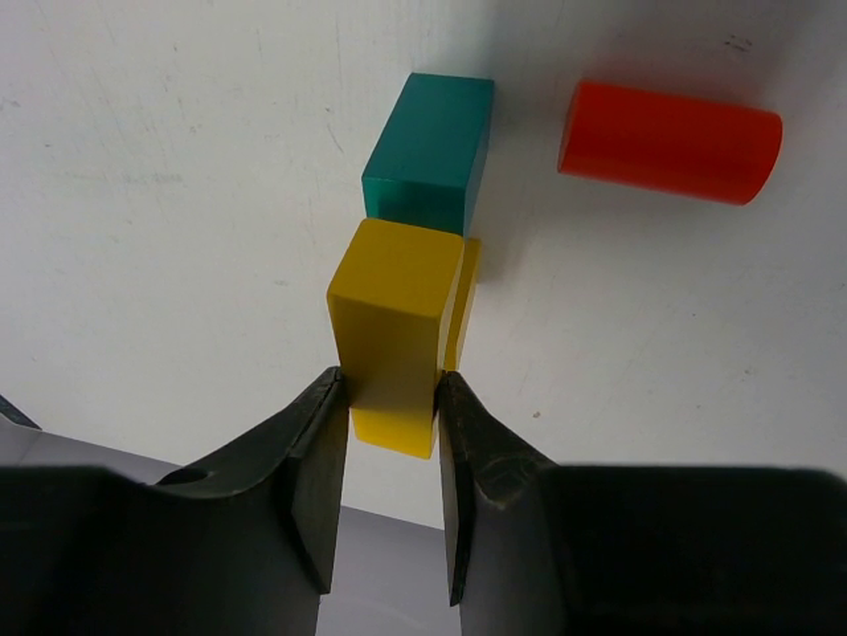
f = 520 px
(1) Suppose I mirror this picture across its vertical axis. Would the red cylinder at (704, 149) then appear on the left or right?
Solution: Left
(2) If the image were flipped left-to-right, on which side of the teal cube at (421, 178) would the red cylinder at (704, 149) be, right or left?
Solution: Left
